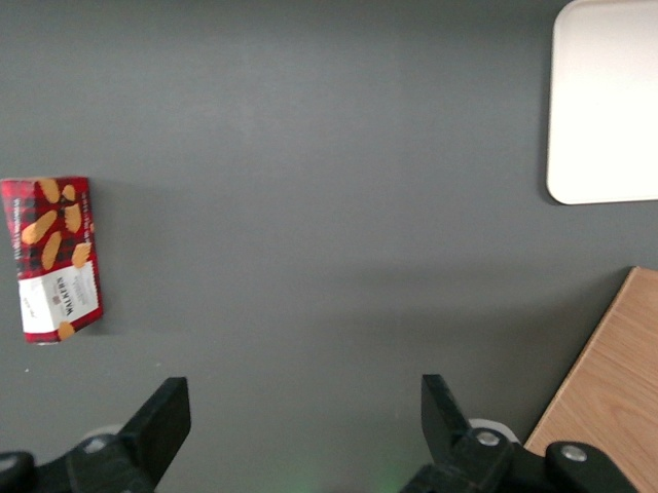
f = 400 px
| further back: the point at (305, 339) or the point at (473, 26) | point at (305, 339) |
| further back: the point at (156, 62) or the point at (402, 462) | point at (402, 462) |
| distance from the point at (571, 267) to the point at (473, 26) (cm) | 37 |
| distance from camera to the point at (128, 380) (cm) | 63 |
